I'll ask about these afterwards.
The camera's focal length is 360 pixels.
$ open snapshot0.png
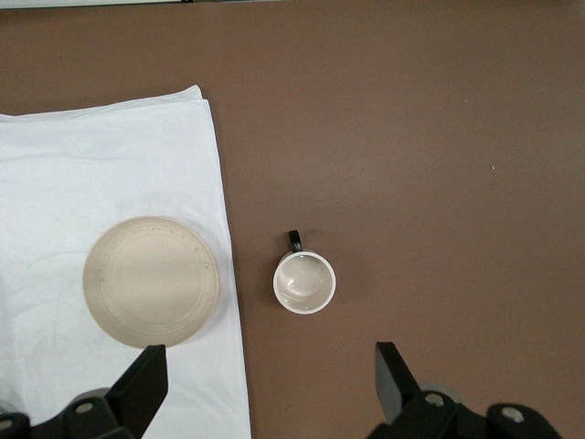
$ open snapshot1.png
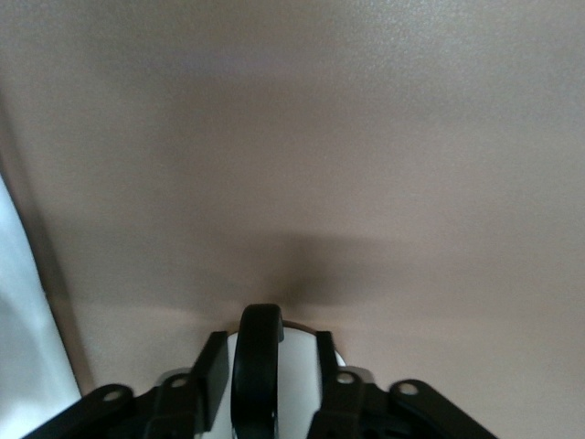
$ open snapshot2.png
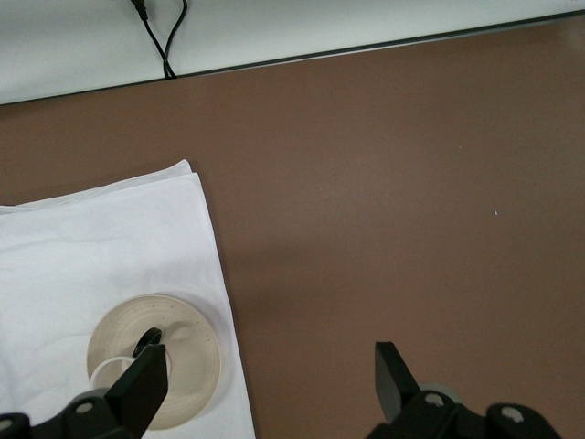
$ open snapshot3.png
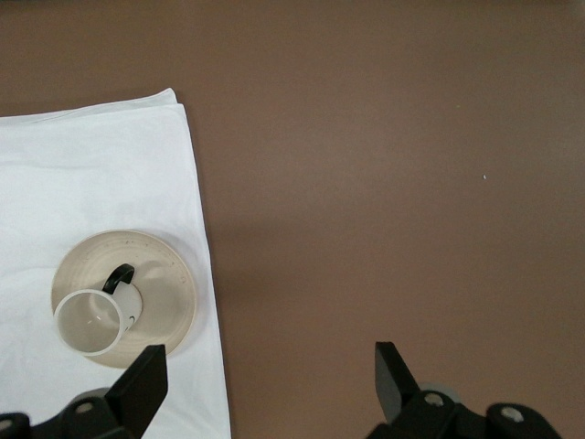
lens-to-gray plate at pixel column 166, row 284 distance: 576 millimetres
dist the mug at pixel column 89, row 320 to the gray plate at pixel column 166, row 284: 135 millimetres
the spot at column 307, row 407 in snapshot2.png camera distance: 605 millimetres
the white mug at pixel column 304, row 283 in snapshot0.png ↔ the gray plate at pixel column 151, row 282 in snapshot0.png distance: 263 millimetres
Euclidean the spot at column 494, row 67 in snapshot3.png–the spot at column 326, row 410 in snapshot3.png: 653 millimetres
